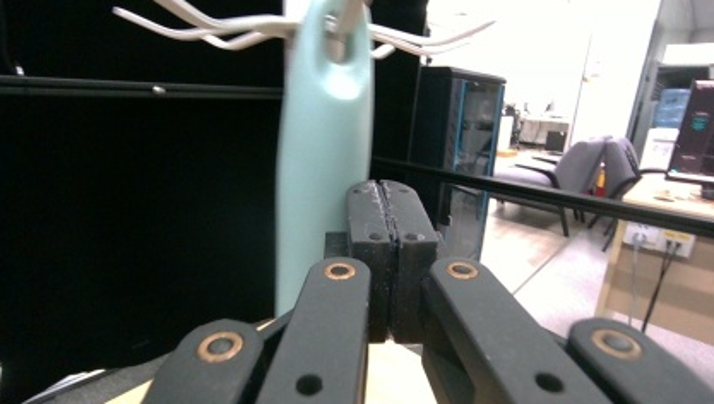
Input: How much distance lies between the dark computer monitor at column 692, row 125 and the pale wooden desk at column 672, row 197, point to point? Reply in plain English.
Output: A string stretched from the dark computer monitor at column 692, row 125 to the pale wooden desk at column 672, row 197 would measure 0.30 meters.
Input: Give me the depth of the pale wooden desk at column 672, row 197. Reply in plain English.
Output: The distance between the lens and the pale wooden desk at column 672, row 197 is 1.23 meters.
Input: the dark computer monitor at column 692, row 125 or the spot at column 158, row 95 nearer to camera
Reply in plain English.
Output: Of the dark computer monitor at column 692, row 125 and the spot at column 158, row 95, the camera is closer to the spot at column 158, row 95.
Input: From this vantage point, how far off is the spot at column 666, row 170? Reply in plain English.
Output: The camera's distance to the spot at column 666, row 170 comes out to 1.37 meters.
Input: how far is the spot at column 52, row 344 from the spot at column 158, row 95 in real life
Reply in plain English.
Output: The real-world distance between the spot at column 158, row 95 and the spot at column 52, row 344 is approximately 0.77 meters.
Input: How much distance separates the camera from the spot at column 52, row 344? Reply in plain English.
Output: From the look of it, the spot at column 52, row 344 is 1.05 meters from the camera.
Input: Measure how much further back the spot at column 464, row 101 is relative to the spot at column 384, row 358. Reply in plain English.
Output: The extra depth of the spot at column 464, row 101 over the spot at column 384, row 358 is 0.96 meters.
